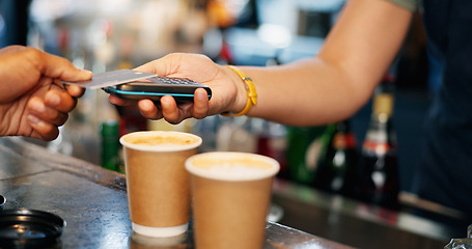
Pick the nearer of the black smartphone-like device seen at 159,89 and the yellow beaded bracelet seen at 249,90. black smartphone-like device
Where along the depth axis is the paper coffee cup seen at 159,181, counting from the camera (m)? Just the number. 0.802
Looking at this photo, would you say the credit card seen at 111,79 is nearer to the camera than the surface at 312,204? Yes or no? yes
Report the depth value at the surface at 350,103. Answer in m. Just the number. 1.206
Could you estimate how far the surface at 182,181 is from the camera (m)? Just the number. 0.811
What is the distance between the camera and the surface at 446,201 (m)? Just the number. 1.312
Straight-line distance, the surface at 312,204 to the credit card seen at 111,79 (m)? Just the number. 0.567
